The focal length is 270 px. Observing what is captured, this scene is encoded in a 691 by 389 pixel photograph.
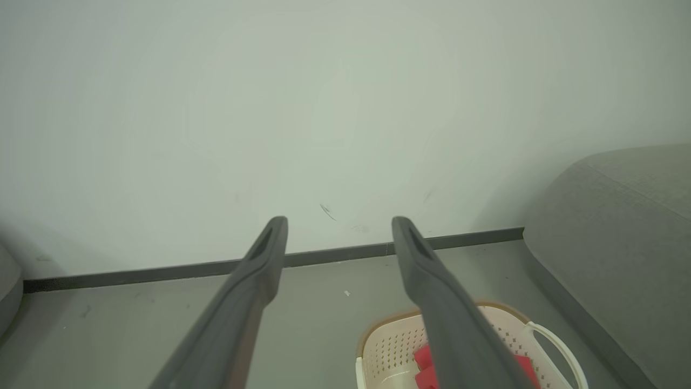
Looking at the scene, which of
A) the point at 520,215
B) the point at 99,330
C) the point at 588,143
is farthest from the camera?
the point at 520,215

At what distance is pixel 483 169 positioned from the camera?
24.10 inches

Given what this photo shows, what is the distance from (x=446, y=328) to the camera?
6.4 cm

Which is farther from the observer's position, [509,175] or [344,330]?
[509,175]

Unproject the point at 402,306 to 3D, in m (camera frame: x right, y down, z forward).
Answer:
(0.130, 0.263, 0.580)

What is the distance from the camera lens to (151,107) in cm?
46.2

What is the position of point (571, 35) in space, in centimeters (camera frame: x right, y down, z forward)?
(42.6, -28.5, 46.8)

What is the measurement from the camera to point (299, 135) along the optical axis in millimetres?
522

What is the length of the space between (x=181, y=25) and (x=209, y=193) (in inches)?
12.44

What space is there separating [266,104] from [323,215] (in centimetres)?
28.0

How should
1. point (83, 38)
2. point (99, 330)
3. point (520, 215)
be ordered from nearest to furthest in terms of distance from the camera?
point (83, 38) → point (99, 330) → point (520, 215)

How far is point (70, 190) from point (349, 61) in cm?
62.6

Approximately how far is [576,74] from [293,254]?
29.07 inches

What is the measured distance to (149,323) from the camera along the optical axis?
557 millimetres

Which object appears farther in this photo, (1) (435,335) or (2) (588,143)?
(2) (588,143)

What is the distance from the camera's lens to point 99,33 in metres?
0.395

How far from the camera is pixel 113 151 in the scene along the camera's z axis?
1.621ft

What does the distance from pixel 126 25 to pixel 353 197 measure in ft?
1.664

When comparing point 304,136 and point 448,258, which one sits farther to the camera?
point 448,258

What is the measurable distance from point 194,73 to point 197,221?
32.3 centimetres

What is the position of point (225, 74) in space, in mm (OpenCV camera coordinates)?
(-203, -195, 449)

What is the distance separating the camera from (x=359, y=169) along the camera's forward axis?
1.891 ft

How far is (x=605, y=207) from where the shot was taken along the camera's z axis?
40.6 centimetres
